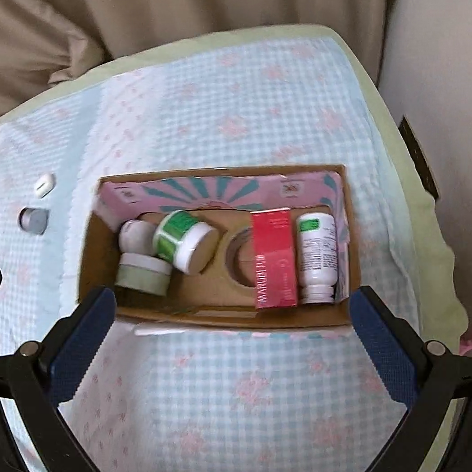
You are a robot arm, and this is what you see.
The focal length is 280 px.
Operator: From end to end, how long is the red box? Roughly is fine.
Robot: about 10 cm
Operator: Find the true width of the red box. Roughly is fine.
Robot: about 4 cm
